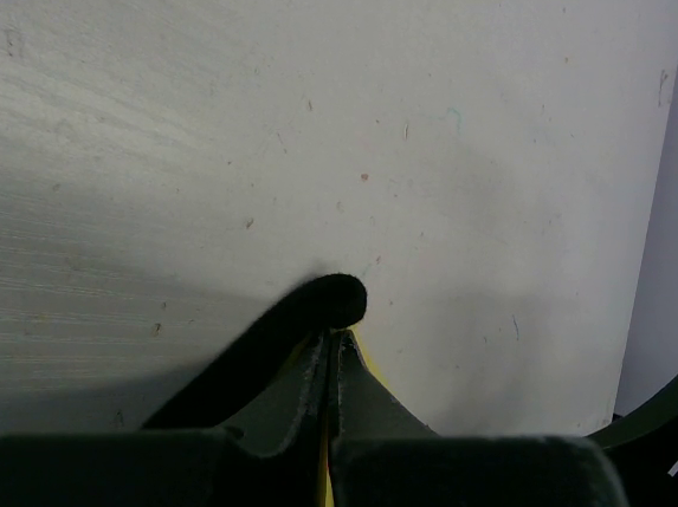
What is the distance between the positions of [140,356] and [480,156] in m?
0.18

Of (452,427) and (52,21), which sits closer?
(52,21)

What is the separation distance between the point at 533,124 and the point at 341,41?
0.541 feet

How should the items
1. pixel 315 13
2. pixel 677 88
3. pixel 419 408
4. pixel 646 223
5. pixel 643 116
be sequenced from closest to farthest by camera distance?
pixel 315 13 < pixel 419 408 < pixel 643 116 < pixel 646 223 < pixel 677 88

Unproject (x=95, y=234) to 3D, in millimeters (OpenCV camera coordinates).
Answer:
(-51, -4, 99)

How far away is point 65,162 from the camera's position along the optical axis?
0.305ft

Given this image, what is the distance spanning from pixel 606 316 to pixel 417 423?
494 mm

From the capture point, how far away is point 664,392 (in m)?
0.21

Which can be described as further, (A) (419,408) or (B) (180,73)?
(A) (419,408)

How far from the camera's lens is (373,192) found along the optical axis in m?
0.17

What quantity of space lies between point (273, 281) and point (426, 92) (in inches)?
3.92

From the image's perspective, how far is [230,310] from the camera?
0.13 meters

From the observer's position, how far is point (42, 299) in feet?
0.30

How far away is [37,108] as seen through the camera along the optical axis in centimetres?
8.8

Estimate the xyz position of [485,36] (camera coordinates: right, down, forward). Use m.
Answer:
(0.067, -0.100, 0.209)

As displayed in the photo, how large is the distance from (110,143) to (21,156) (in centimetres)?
1.6

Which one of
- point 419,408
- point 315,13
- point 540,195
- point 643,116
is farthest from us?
point 643,116

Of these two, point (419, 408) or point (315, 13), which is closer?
point (315, 13)

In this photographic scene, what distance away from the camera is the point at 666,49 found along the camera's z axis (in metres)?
0.54

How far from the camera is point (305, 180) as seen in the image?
5.51 inches

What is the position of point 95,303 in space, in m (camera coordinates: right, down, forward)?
(-0.052, 0.011, 0.100)

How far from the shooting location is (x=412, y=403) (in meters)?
0.20

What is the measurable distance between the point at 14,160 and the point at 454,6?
169 millimetres
